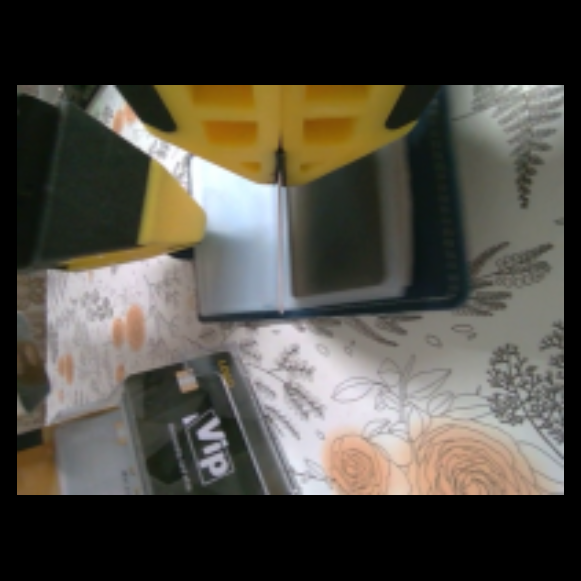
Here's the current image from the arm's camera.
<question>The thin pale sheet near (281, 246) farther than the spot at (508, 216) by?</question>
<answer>About 53 mm.</answer>
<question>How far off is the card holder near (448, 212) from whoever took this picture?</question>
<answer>The card holder near (448, 212) sits about 105 mm away.</answer>
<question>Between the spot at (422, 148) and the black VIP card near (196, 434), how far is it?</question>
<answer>149 mm</answer>
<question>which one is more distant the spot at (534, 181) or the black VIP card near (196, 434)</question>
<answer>The black VIP card near (196, 434) is farther.</answer>
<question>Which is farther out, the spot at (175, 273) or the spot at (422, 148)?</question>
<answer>The spot at (175, 273) sits farther back.</answer>
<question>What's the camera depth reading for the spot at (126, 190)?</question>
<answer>Roughly 127 mm.</answer>
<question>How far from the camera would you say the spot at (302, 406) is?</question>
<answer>About 152 mm from the camera.</answer>
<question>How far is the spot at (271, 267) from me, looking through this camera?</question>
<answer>Depth: 156 mm.</answer>
